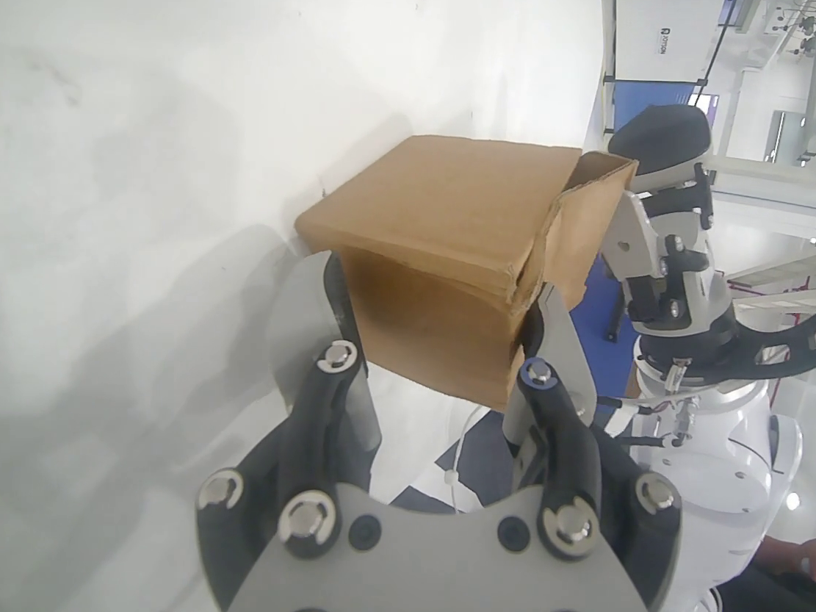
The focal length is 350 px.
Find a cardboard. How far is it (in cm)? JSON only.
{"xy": [447, 237], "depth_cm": 10.6}
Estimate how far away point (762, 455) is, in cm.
22.6
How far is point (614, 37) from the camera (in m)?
3.590
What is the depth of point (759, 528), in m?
0.245
